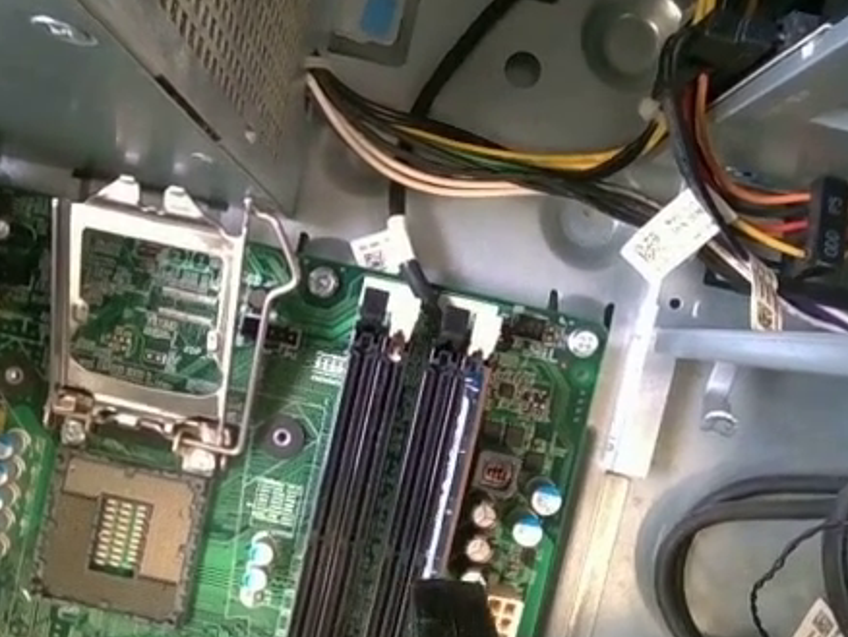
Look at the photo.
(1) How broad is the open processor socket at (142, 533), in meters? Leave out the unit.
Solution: 0.041
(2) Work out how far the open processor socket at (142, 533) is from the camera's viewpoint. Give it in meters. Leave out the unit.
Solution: 0.211
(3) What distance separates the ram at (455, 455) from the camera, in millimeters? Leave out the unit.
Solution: 188
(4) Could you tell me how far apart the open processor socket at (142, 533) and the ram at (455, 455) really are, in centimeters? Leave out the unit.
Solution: 9.1
